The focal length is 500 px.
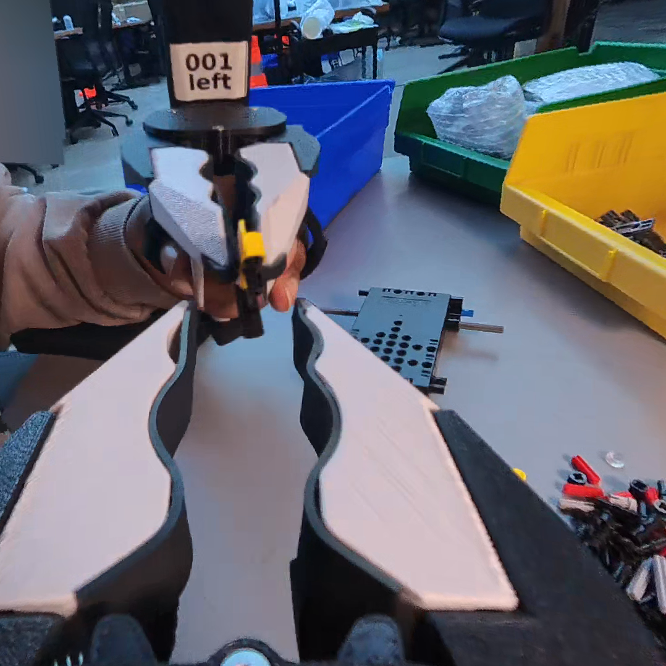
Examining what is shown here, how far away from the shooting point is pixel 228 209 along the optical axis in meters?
0.254

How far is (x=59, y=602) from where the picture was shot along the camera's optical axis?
5.6 cm

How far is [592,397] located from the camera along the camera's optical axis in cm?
31.5

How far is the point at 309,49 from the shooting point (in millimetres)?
2449

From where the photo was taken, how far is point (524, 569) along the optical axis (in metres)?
0.070

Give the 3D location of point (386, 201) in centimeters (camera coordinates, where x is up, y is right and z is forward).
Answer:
(15.0, 5.3, 59.9)

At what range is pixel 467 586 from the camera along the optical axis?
0.219ft

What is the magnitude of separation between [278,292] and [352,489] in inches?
6.48

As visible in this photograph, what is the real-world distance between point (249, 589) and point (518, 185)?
399 mm

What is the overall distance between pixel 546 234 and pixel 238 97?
10.46 inches

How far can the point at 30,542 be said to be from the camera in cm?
6.2

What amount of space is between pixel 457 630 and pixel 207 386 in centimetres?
28.7

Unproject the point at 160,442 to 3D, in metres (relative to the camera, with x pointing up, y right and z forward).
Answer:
(-0.020, -0.032, 0.085)

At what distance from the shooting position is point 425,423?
3.73 inches

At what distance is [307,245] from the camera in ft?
0.859

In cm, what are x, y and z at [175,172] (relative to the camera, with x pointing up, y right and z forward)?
(6.5, -6.6, 19.8)
